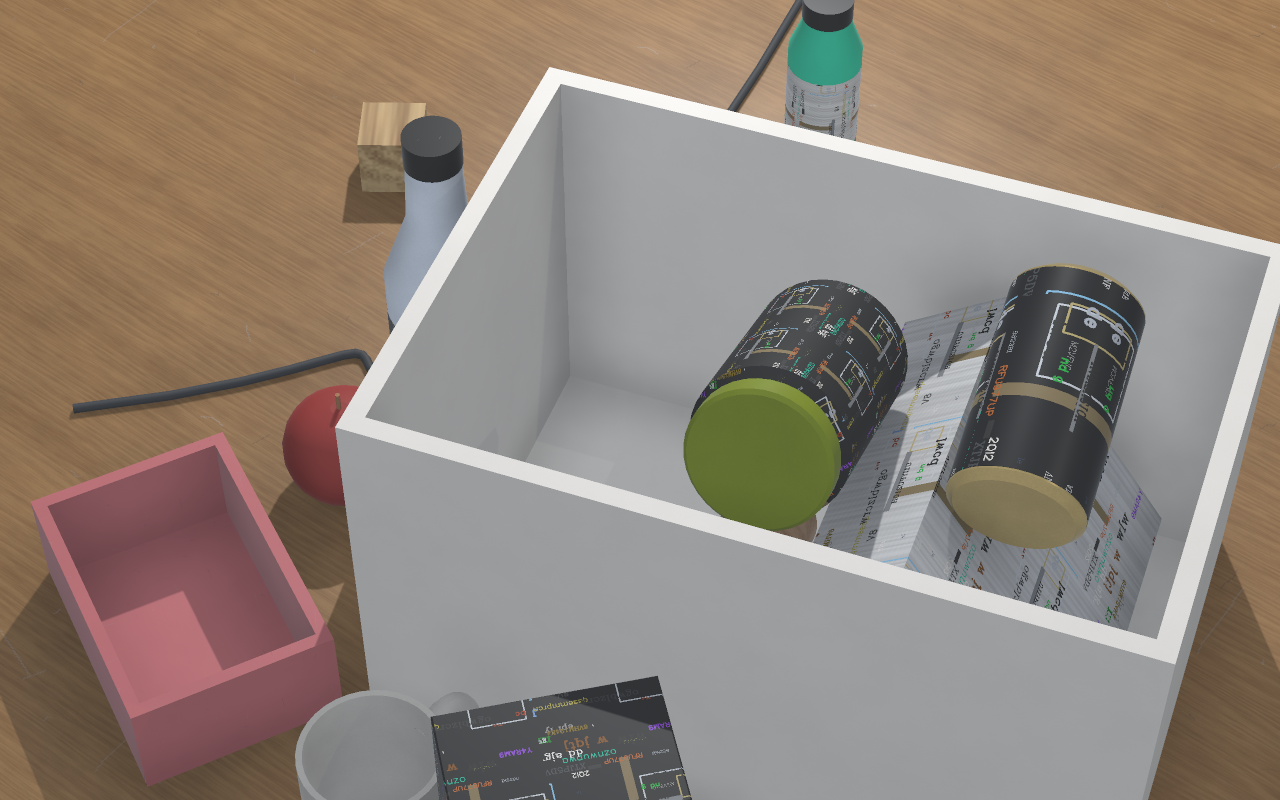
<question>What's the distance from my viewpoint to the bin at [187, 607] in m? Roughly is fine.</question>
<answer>Around 1.4 m.</answer>
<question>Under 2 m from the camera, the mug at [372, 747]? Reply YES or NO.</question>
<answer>YES</answer>
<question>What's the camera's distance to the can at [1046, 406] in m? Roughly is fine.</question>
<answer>I'd say 1.2 m.</answer>
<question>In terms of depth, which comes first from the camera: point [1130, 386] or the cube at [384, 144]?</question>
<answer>Point [1130, 386], by the look of it.</answer>
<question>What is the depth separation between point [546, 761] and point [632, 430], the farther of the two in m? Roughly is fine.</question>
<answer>Point [632, 430] is farther by 0.3 m.</answer>
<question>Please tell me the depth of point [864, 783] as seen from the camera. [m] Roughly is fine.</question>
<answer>Somewhere near 1.2 m.</answer>
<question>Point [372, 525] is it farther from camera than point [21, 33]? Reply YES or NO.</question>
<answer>NO</answer>
